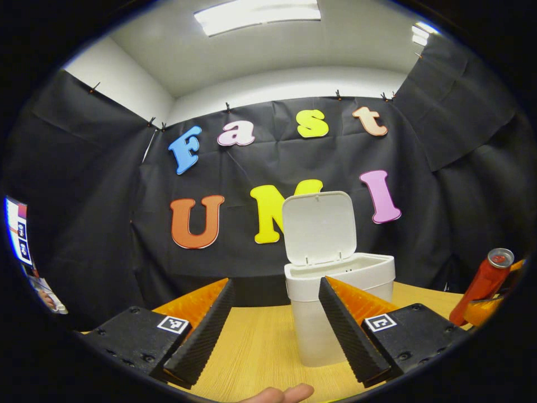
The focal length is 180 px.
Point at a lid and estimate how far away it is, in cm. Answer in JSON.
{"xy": [319, 217], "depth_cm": 41.7}
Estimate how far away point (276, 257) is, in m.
0.721
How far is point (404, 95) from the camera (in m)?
0.760
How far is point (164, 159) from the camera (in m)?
0.862
